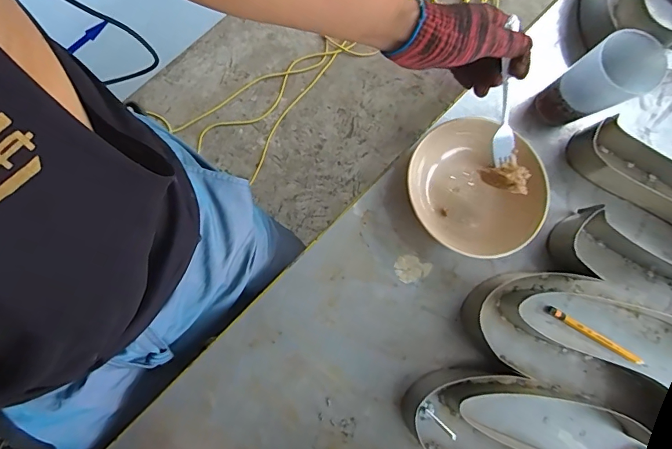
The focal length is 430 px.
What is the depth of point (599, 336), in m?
0.535
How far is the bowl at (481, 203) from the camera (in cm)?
54.4
